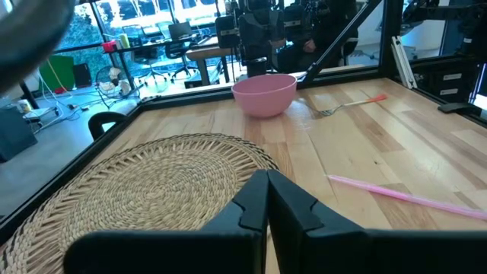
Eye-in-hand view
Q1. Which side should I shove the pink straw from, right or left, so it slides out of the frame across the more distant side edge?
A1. Right

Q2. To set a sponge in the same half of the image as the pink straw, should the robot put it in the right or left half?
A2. Right

